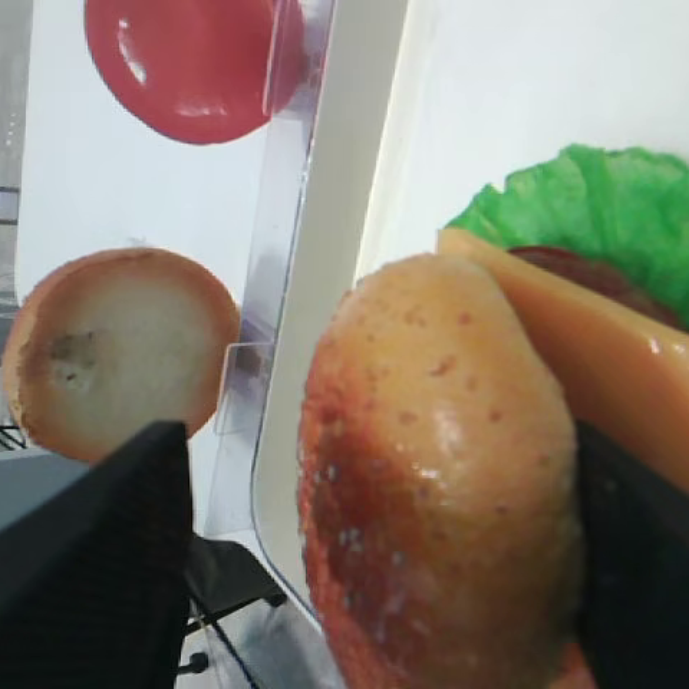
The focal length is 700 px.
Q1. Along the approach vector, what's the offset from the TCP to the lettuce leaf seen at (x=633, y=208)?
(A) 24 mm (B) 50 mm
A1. B

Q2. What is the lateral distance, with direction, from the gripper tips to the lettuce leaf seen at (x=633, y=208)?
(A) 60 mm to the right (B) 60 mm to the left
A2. A

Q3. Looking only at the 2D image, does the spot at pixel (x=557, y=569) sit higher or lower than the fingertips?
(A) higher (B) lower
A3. B

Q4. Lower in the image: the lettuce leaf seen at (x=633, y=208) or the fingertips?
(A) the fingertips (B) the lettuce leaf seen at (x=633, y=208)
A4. A

